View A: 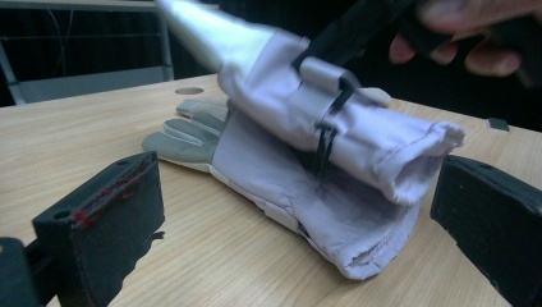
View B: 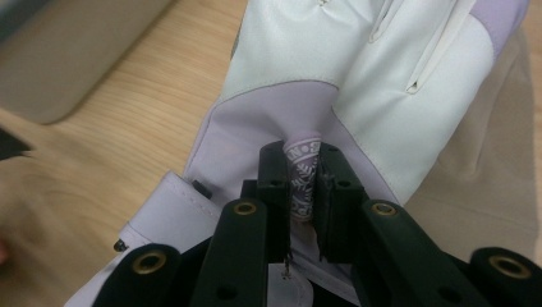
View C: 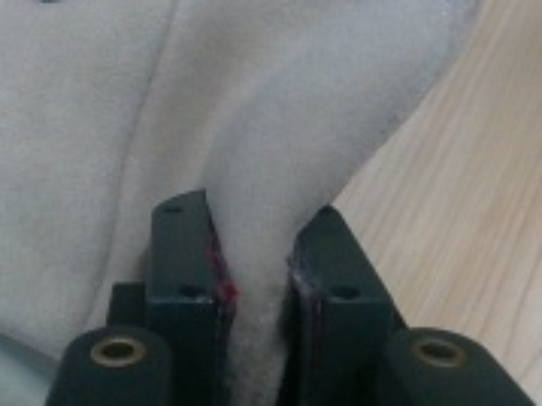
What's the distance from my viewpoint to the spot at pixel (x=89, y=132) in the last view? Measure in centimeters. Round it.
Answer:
Along the camera's viewing axis, the spot at pixel (x=89, y=132) in the last view is 12 cm out.
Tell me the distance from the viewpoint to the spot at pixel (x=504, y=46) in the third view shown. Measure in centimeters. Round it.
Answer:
From where the picture was taken, the spot at pixel (x=504, y=46) in the third view shown is about 27 cm away.
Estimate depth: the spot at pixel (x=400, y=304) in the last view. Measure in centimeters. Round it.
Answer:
The z-distance from the camera to the spot at pixel (x=400, y=304) in the last view is 23 cm.
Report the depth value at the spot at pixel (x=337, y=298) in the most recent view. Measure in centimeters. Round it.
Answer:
The distance between the lens and the spot at pixel (x=337, y=298) in the most recent view is 8 cm.
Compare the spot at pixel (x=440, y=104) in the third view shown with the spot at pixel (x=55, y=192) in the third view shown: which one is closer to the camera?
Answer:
Of the spot at pixel (x=440, y=104) in the third view shown and the spot at pixel (x=55, y=192) in the third view shown, the shallower in depth is the spot at pixel (x=55, y=192) in the third view shown.
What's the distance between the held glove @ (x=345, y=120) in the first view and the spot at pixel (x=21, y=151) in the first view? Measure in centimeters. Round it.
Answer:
Between the held glove @ (x=345, y=120) in the first view and the spot at pixel (x=21, y=151) in the first view, the distance is 31 cm.
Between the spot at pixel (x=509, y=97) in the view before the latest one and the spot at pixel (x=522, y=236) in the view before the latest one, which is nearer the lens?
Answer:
Between the spot at pixel (x=509, y=97) in the view before the latest one and the spot at pixel (x=522, y=236) in the view before the latest one, the nearer to the camera turns out to be the spot at pixel (x=522, y=236) in the view before the latest one.
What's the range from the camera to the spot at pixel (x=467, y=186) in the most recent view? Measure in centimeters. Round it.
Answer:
Seen from the camera, the spot at pixel (x=467, y=186) in the most recent view lies at a depth of 25 cm.
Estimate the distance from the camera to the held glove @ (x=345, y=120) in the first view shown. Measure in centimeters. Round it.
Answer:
The held glove @ (x=345, y=120) in the first view shown has a depth from the camera of 16 cm.
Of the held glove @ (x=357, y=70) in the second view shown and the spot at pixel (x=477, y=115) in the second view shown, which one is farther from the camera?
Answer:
Given the spot at pixel (x=477, y=115) in the second view shown and the held glove @ (x=357, y=70) in the second view shown, the farther one from the lens is the spot at pixel (x=477, y=115) in the second view shown.
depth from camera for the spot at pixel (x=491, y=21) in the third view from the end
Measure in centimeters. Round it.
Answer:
The camera is separated from the spot at pixel (x=491, y=21) in the third view from the end by 14 cm.
